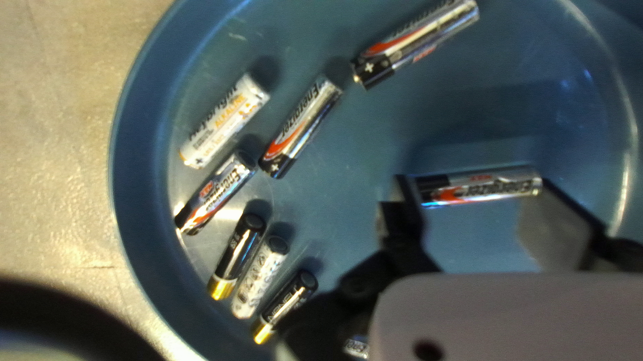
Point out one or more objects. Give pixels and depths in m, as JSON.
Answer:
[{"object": "battery", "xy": [481, 186], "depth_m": 0.151}, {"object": "blue tray", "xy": [137, 153], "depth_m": 0.157}]

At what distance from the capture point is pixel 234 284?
18.9 cm

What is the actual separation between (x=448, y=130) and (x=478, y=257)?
0.244ft

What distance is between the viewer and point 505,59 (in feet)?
0.48

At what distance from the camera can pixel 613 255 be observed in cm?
11.3

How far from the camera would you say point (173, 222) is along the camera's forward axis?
0.18 m

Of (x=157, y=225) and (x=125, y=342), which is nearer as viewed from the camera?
(x=157, y=225)

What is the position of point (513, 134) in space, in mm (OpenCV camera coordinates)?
(89, -19, 160)

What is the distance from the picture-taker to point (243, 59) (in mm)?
151

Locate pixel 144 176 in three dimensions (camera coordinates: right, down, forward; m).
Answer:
(-0.081, 0.000, 0.166)

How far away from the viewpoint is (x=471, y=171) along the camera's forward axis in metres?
0.16

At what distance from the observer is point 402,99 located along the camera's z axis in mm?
156

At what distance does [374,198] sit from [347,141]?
33 mm

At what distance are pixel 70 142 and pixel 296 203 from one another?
115mm

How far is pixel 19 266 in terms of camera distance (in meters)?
0.21

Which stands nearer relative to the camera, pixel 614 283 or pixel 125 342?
pixel 614 283

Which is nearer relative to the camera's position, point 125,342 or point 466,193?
point 466,193

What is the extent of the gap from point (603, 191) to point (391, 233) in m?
0.12
